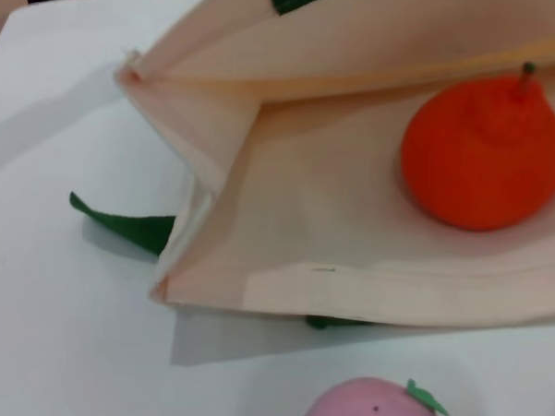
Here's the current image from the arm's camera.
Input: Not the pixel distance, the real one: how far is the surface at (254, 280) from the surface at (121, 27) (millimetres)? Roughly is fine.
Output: ~403 millimeters
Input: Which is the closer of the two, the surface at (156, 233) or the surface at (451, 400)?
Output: The surface at (451, 400)
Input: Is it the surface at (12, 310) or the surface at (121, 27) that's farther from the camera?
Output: The surface at (121, 27)
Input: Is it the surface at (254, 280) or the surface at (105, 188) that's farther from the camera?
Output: The surface at (105, 188)
